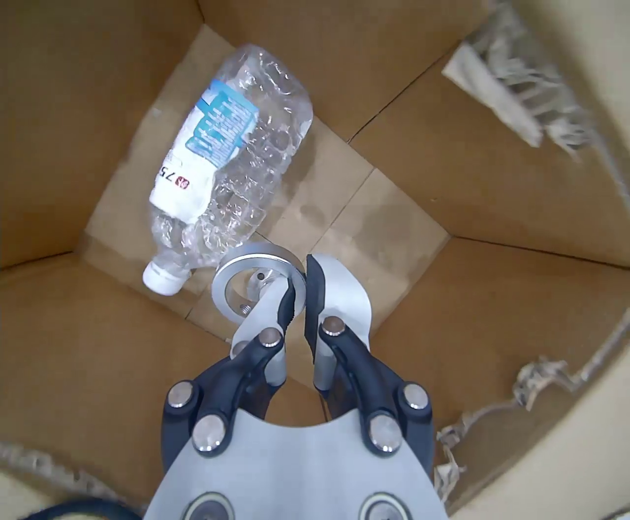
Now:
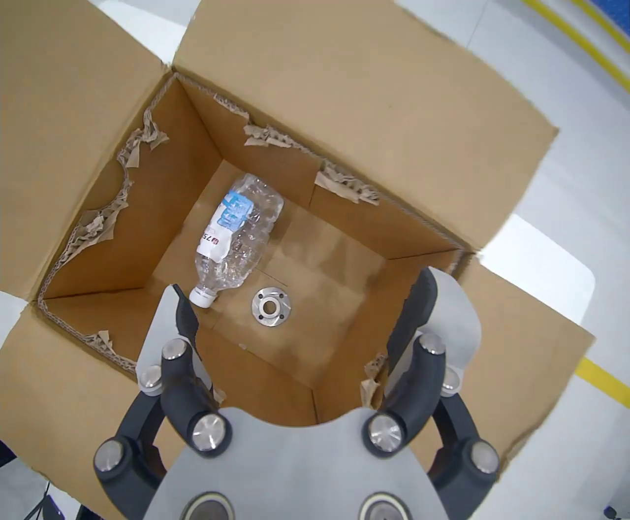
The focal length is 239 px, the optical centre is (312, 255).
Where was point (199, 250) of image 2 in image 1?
[153, 198]
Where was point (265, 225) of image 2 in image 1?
[277, 160]
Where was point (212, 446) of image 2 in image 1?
on the gripper
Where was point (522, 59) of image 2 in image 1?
out of view
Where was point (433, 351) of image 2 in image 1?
moved
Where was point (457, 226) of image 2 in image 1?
out of view
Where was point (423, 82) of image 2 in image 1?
out of view
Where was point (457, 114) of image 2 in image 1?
out of view
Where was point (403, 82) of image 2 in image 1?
out of view
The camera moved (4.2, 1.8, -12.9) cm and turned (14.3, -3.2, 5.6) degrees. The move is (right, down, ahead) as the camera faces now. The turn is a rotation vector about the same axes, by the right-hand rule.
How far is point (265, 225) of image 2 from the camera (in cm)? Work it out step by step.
Match in image 1: (277, 160)
Lens distortion: small
Without the rotation = (277, 160) rotated by (-14.3, 3.2, -5.6) degrees = (287, 227)
Parallax in x = 287 - 265 = 22 px
Pixels from centre = 287 - 312 = -25 px
Depth = (focal length * move right - pixels from centre * move ahead) / parallax = (239 * 4.2 - (-25) * (-12.9)) / 22 = (1003.8 - 322.5) / 22 = 681.3 / 22 = 31.0 cm
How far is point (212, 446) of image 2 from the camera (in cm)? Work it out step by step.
Match in image 1: it moves with the camera, so can't triangulate
Depth ~ 5.3 cm
